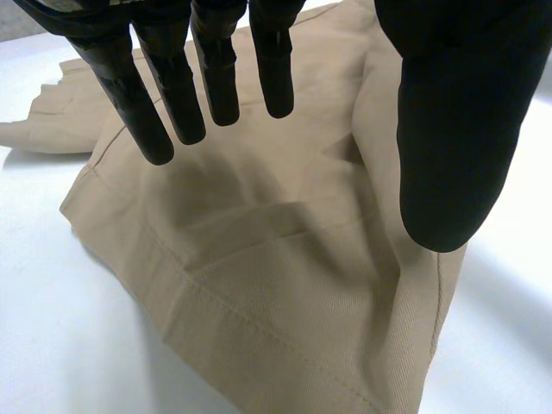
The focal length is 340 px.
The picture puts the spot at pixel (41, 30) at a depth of 25.9 in.
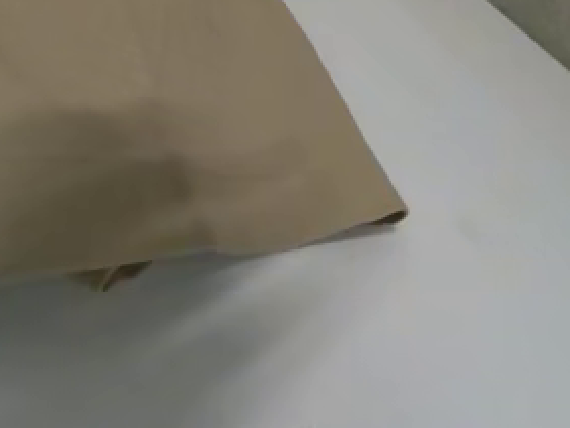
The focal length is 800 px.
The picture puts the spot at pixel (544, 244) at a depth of 16.9 in.
